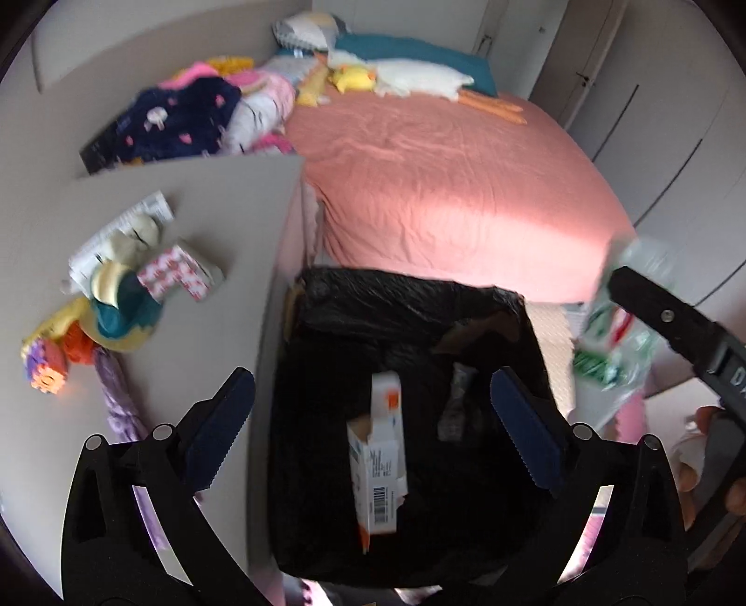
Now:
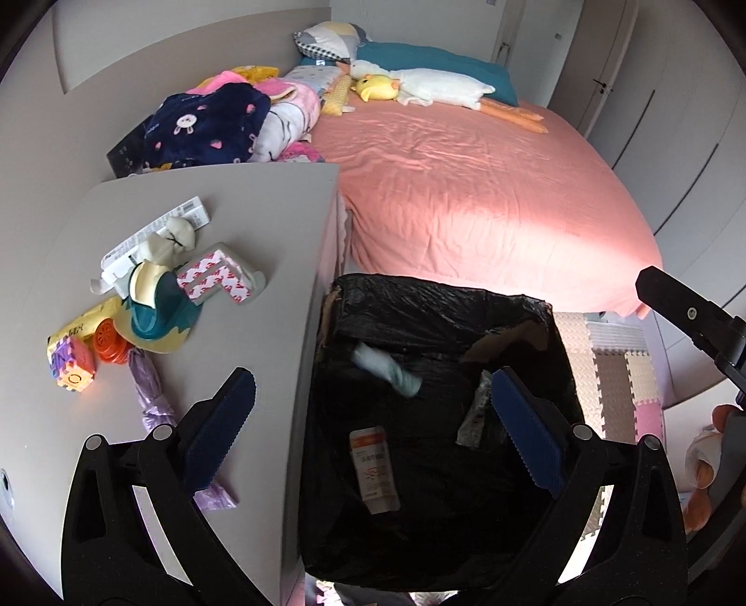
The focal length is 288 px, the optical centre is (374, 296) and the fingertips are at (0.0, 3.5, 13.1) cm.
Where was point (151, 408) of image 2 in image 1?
[116, 407]
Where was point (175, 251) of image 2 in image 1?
[139, 249]
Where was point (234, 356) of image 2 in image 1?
[195, 354]
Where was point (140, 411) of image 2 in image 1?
[106, 411]
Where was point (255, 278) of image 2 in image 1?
[213, 275]
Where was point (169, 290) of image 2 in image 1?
[131, 288]
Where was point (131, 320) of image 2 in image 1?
[96, 319]
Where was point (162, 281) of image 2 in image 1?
[123, 280]
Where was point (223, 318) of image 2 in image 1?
[183, 315]
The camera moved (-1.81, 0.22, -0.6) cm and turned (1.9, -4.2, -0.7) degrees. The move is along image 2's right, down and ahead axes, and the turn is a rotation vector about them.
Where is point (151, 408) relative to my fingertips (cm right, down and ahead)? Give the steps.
Match in image 1: (116, 407)
Lens distortion: too large to triangulate
Depth by eye ≈ 15.3 cm
Right of the camera ≈ -16.5 cm
Down from the camera ≈ 8.3 cm
Offset = (right, down, depth) − fingertips = (-16.5, 8.3, 15.3) − (0.0, 3.5, 13.1) = (-16.5, 4.8, 2.2) cm
Would closing now pinch that exact spot? no
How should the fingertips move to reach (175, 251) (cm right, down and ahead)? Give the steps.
Match in image 1: (139, 249)
Lens distortion: too large to triangulate
Depth by eye ≈ 23.4 cm
Right of the camera ≈ -19.8 cm
Down from the camera ≈ -4.5 cm
Offset = (right, down, depth) − fingertips = (-19.8, -4.5, 23.4) − (0.0, 3.5, 13.1) = (-19.8, -8.0, 10.3) cm
Would closing now pinch that exact spot? no
